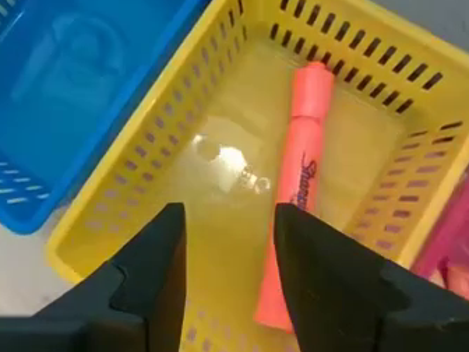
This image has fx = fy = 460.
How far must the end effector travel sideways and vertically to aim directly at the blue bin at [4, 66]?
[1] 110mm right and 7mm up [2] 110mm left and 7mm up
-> 2
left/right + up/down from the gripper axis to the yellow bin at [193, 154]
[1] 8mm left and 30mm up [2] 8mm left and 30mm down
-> 2
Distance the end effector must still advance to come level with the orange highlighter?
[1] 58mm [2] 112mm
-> 2
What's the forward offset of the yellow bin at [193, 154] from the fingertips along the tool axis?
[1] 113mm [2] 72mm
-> 1
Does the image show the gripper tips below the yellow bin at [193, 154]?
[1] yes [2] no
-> 1
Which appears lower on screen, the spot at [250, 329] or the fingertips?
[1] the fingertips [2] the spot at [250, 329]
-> 2
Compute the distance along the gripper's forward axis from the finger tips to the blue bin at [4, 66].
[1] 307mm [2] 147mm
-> 2
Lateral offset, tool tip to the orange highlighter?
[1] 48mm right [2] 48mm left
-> 1
